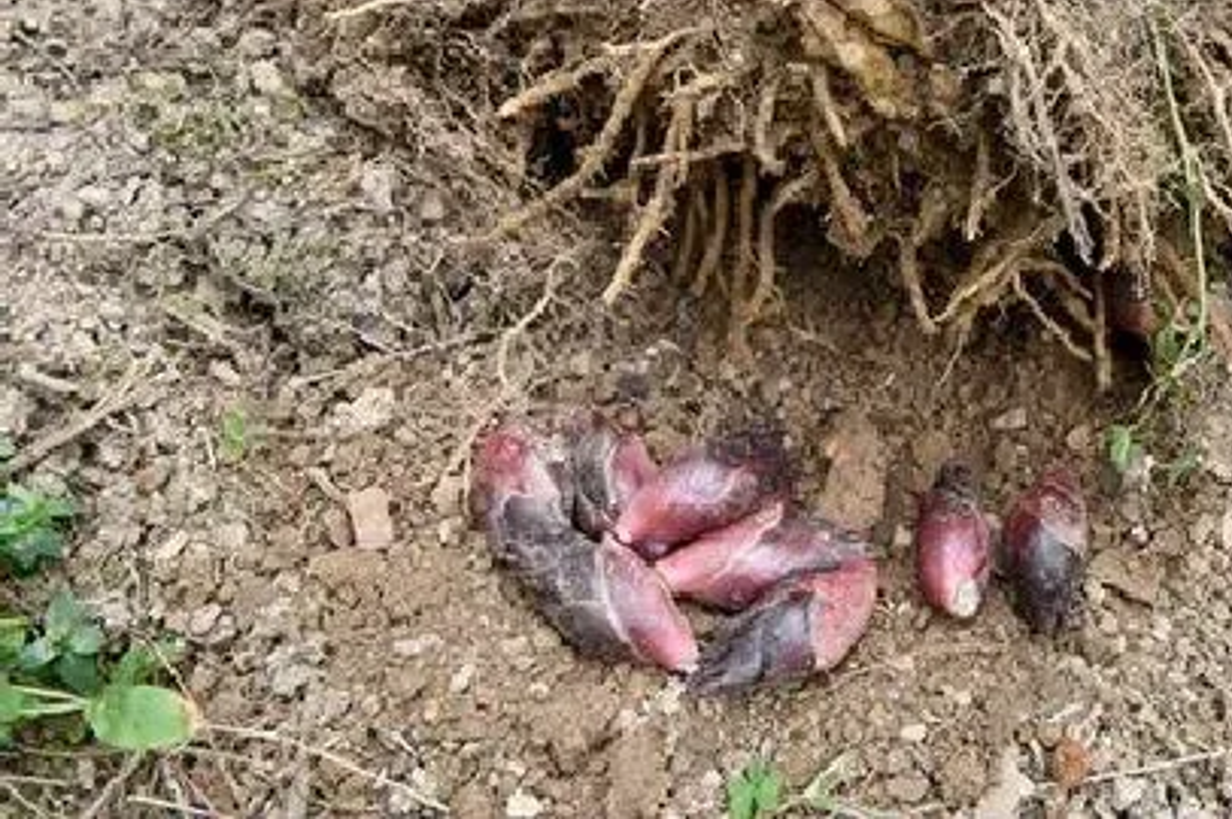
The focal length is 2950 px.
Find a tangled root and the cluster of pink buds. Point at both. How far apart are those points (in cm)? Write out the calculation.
Tangled root: pixel (899, 34), depth ≈ 101.5 cm
Cluster of pink buds: pixel (672, 553), depth ≈ 104.9 cm
Offset across the image ≈ 19.9 cm
Depth offset = 104.9 - 101.5 = 3.4 cm
Distance = √(offset across the image² + depth offset²) = √(19.9² + 3.4²) = 20.2 cm
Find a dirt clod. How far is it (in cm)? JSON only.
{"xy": [854, 474], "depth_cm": 109.9}
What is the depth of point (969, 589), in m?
1.048
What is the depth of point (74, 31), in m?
1.123
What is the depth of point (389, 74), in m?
1.105
